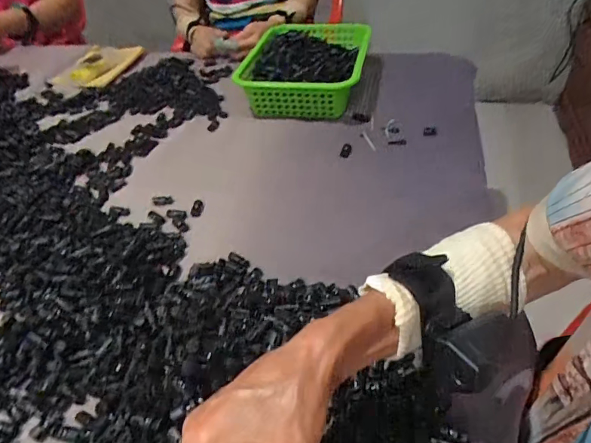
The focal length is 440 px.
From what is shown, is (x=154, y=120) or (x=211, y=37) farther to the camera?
(x=211, y=37)

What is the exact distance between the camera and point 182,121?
794 mm

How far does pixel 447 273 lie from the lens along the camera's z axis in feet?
0.996

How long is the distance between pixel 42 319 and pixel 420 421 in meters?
0.382

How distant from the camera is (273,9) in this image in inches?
45.92

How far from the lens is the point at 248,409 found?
21.6 cm

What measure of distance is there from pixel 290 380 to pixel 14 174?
66.9 cm

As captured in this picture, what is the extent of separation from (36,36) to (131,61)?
0.447m

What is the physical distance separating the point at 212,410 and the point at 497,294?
0.219 meters

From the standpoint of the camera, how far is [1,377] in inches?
16.30

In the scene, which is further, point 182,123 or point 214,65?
point 214,65

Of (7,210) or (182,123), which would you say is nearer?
(7,210)

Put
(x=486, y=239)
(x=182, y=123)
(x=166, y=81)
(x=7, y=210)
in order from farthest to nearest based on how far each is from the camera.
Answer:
(x=166, y=81), (x=182, y=123), (x=7, y=210), (x=486, y=239)

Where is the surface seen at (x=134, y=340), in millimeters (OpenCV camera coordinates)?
(-154, 114, 417)

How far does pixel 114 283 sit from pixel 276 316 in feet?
0.614

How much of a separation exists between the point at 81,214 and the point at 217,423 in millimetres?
463

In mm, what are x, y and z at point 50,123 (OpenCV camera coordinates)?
(-468, -187, 835)

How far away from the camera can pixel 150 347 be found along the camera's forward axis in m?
0.403

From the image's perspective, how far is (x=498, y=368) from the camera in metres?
0.368

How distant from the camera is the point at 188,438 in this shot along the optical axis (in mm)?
218

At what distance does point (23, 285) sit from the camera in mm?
498

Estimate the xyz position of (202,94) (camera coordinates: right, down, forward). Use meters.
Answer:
(-0.178, -0.243, 0.835)

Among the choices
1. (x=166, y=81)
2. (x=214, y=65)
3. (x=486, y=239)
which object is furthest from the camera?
(x=214, y=65)
